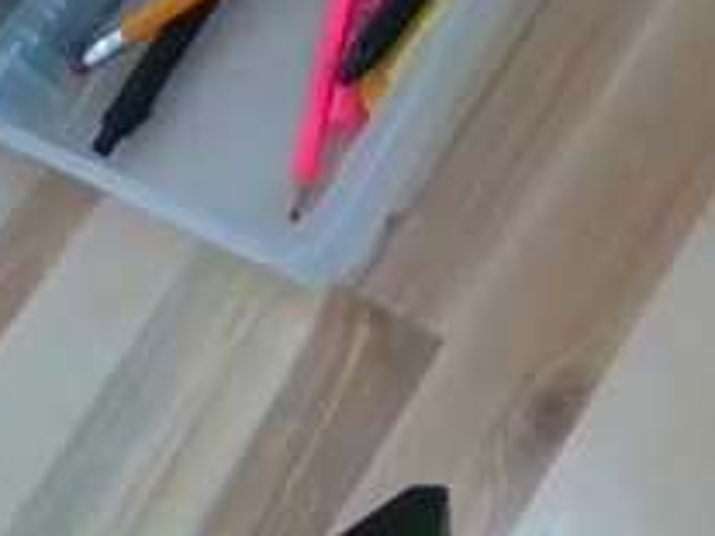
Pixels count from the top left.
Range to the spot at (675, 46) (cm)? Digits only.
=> 31.3
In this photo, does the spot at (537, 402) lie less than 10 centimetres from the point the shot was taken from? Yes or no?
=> no
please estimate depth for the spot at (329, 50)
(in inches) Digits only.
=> 13.6
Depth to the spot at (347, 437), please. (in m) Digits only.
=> 0.300
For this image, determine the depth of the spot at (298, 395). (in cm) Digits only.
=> 31.1
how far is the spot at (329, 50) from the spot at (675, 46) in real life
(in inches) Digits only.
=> 4.0
